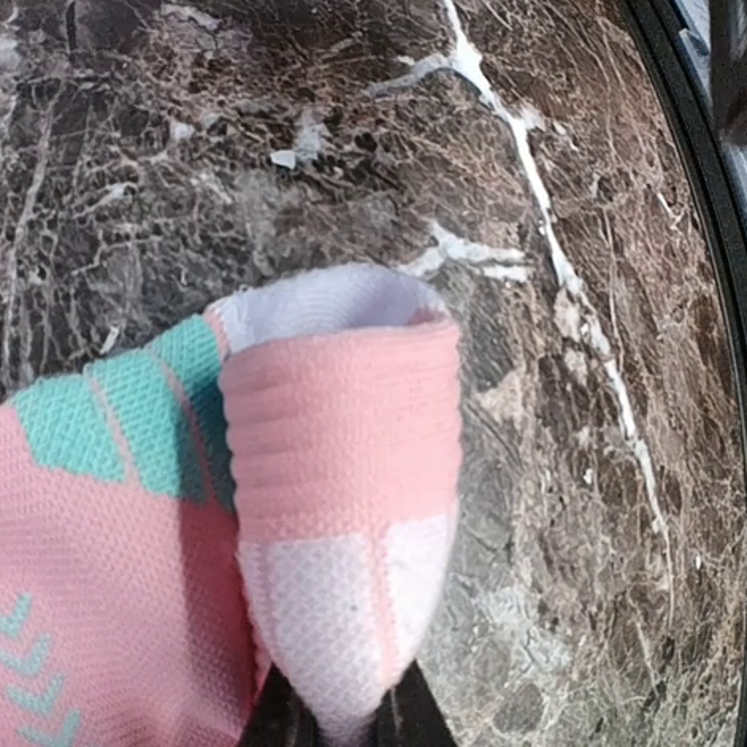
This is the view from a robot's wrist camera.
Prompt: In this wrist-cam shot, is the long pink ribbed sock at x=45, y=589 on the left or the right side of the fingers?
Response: Pretty sure it's left.

